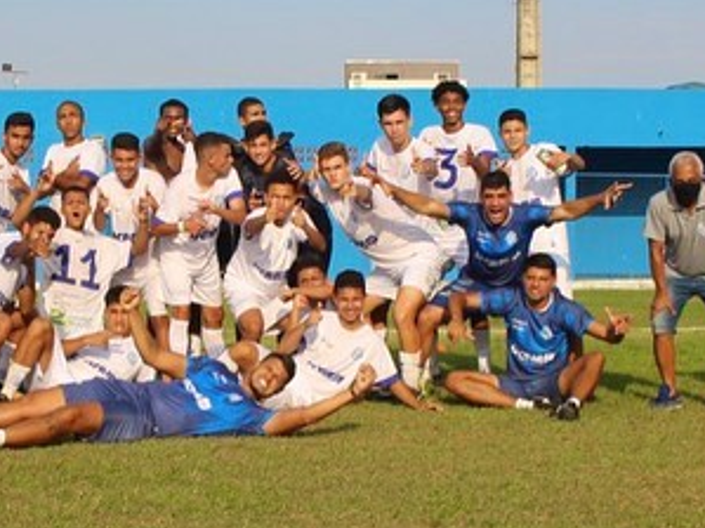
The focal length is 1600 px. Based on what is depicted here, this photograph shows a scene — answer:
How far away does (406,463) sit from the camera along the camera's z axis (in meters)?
8.31

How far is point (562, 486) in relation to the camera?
7.59 meters

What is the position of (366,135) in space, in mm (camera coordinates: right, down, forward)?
(307, -2798, 35065)

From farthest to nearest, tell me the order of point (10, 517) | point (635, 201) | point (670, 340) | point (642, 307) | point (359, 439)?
1. point (635, 201)
2. point (642, 307)
3. point (670, 340)
4. point (359, 439)
5. point (10, 517)

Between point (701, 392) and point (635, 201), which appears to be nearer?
point (701, 392)

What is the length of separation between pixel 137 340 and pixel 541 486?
12.2ft

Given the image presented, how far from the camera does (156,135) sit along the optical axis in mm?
12527

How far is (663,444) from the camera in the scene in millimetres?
9051

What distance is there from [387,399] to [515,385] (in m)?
0.94

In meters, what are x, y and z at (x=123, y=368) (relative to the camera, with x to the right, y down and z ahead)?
(-1.44, 0.66, 10.01)

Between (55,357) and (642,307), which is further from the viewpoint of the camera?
(642,307)

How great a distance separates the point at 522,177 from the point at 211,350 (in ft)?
8.97

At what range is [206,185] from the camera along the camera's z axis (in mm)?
12005

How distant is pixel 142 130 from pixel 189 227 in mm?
23877

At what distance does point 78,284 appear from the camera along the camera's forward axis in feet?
36.0

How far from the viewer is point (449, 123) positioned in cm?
1224

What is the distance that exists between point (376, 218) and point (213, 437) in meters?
3.55

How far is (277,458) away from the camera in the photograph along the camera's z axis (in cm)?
841

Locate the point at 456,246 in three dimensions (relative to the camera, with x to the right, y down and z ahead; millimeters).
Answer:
(799, -135, 12348)

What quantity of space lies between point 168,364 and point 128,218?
1.76 m

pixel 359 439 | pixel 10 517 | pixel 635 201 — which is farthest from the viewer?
pixel 635 201

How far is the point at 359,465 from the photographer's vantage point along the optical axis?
322 inches

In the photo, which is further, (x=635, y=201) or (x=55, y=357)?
(x=635, y=201)
